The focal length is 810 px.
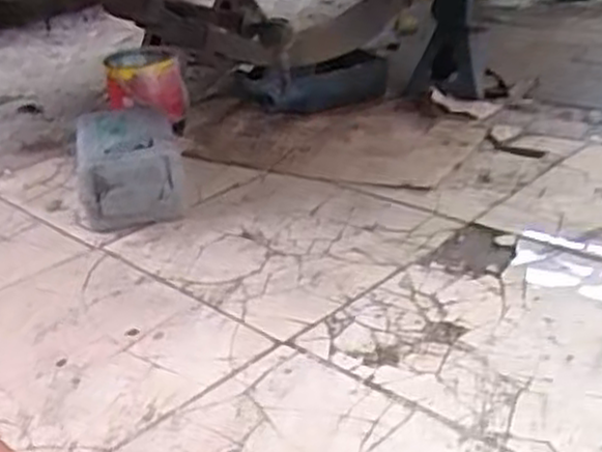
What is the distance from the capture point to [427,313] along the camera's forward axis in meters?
0.98

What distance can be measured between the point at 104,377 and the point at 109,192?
37.7 cm

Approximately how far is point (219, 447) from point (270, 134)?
0.76m

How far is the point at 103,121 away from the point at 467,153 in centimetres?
59.2

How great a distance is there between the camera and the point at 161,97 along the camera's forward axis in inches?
57.81

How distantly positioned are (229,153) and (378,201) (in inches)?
12.18

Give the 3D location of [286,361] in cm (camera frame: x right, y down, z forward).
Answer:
(-1.7, 15.5, 92.9)

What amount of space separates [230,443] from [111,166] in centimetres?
54.2

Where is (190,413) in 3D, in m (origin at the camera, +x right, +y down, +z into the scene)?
(-0.117, 0.198, 0.854)

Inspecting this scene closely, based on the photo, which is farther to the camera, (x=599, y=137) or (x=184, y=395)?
(x=599, y=137)

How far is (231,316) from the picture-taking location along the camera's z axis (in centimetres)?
101.5

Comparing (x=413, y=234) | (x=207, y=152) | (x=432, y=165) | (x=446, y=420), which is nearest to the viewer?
(x=446, y=420)

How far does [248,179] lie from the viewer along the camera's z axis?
1.34 meters

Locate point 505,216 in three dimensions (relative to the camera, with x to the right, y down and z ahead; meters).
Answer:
(0.282, -0.014, 1.129)

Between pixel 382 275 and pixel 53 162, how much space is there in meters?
0.67

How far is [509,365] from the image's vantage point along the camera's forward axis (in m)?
0.87

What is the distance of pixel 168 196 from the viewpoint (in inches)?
47.38

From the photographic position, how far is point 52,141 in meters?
1.55

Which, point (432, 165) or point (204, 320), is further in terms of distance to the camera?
point (432, 165)

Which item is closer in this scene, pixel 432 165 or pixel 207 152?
pixel 432 165

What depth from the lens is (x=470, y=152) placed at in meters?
1.32

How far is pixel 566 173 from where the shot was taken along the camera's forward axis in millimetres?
1192

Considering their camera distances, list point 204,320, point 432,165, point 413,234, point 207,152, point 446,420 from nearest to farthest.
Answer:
point 446,420 < point 204,320 < point 413,234 < point 432,165 < point 207,152
